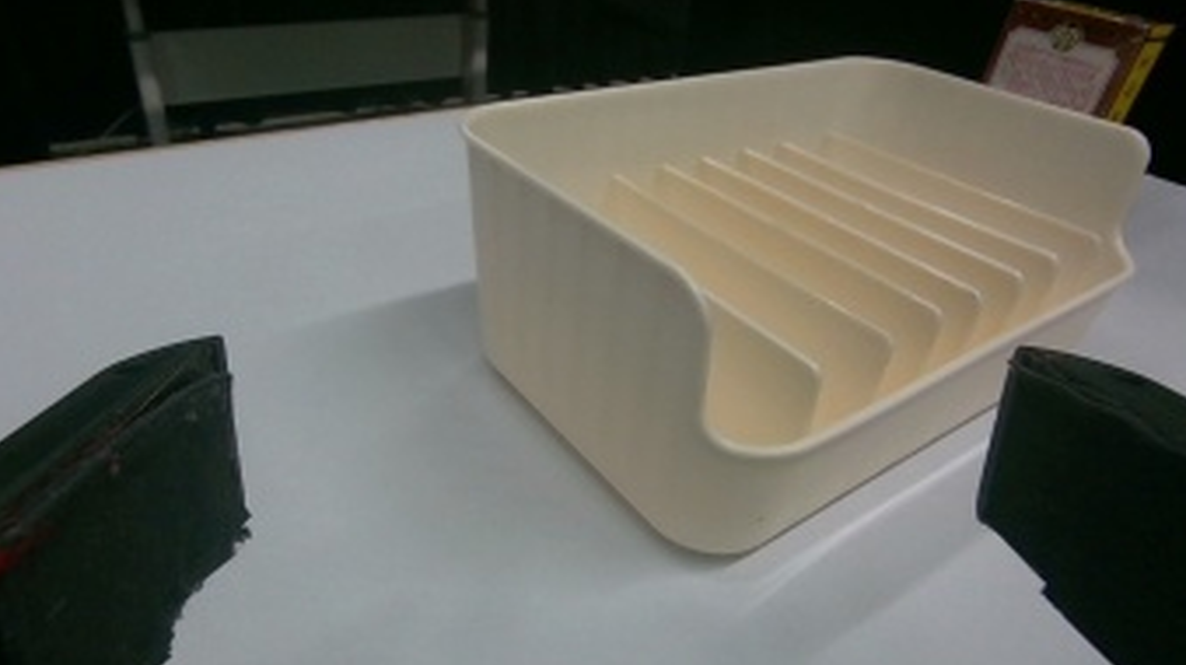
from the camera's view, the box seen at (x=1075, y=54) is, relative to the cream slotted tray seen at (x=781, y=243), on the right.
Along the image's vertical axis, the box seen at (x=1075, y=54) is displaced from the cream slotted tray seen at (x=781, y=243) in this direction: up.
